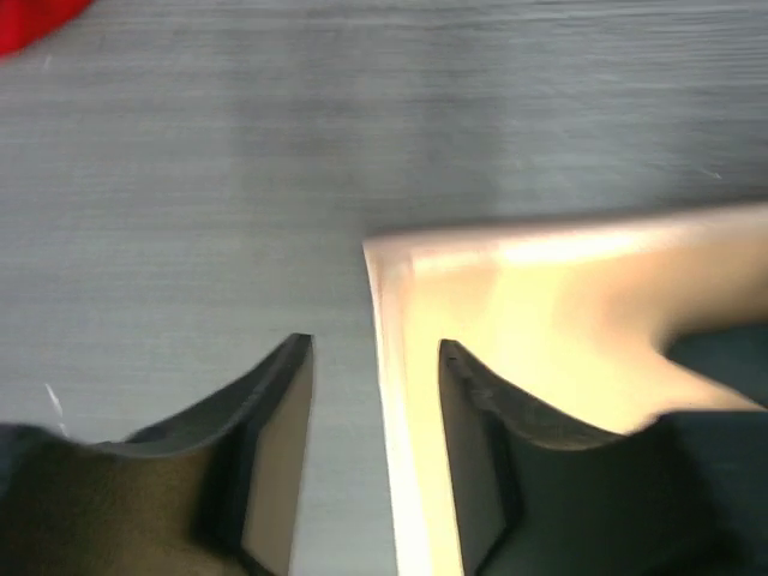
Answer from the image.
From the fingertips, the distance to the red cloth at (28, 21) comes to 166 mm.
